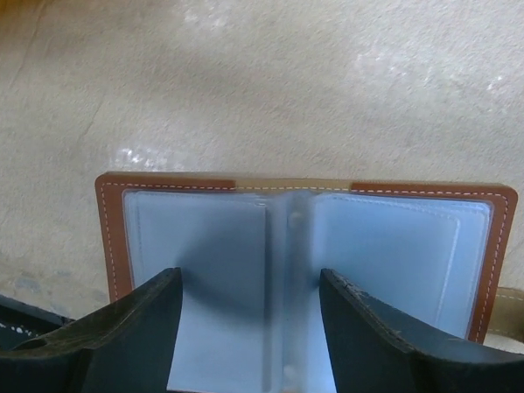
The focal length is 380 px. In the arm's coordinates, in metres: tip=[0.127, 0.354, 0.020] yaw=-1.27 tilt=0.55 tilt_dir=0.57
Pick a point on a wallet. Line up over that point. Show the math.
Wallet: pixel (251, 232)
Going straight down, the gripper lands at: (250, 279)
Offset right in the image ~ 0.001 m
Offset up in the image ~ 0.020 m
Image right, in the arm's axes = (cos(yaw), sin(yaw)) = (cos(-1.27), sin(-1.27)) = (0.296, -0.955)
Image up, in the arm's axes = (-sin(yaw), cos(yaw)) = (0.955, 0.296)
Move = offset right * image right + offset up * image up = 0.001 * (0.296, -0.955) + 0.020 * (0.955, 0.296) = (0.019, 0.005) m
New position = tip + move = (0.127, 0.354) + (0.019, 0.005) = (0.146, 0.359) m
Length of the move = sqrt(0.019**2 + 0.005**2) = 0.01965 m
Lined up already (within 0.02 m)? 0.01965 < 0.02, so yes
